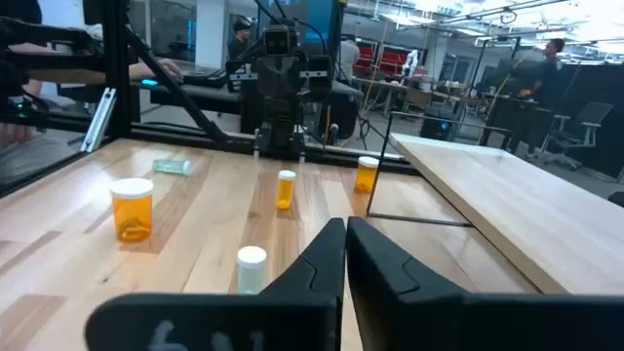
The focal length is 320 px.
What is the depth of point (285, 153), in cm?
74.6
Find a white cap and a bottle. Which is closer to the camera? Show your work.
White cap: pixel (131, 188), depth ≈ 36.0 cm
Bottle: pixel (178, 167), depth ≈ 58.2 cm
Compare the depths: 36.0 < 58.2
Closer to the camera: white cap
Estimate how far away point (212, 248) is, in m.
0.390
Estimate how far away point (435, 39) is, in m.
4.488
